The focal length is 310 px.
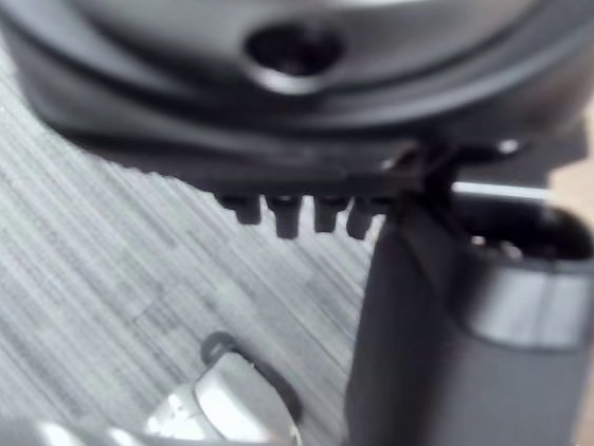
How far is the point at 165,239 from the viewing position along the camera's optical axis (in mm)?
539

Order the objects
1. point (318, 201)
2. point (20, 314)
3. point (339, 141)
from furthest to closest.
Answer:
point (20, 314) → point (318, 201) → point (339, 141)

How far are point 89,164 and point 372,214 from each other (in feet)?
1.907

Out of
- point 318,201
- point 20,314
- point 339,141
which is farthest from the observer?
point 20,314

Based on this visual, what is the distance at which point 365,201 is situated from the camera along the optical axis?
8.4 centimetres

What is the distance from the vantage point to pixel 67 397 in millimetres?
450

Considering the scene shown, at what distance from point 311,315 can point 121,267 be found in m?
0.318

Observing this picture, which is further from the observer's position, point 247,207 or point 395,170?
point 247,207

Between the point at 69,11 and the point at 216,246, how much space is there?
20.90 inches

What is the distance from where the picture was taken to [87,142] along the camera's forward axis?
4.9 cm

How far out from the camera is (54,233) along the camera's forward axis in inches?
20.05

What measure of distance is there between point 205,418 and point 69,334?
337 millimetres

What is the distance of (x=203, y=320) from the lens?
51.3 cm

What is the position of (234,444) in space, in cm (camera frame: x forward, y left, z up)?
(20.3, 4.1, -14.6)

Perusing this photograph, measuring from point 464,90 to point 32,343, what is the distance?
2.000 ft

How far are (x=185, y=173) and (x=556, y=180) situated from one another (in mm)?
328

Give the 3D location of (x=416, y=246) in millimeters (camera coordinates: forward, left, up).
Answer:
(49, -19, -4)

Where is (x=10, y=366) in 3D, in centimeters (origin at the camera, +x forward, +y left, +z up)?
(44.9, 39.9, -19.9)

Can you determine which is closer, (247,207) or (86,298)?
(247,207)

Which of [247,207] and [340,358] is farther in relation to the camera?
[340,358]

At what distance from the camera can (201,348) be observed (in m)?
0.500

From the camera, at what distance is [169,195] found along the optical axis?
56.1cm

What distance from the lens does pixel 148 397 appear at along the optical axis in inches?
18.42
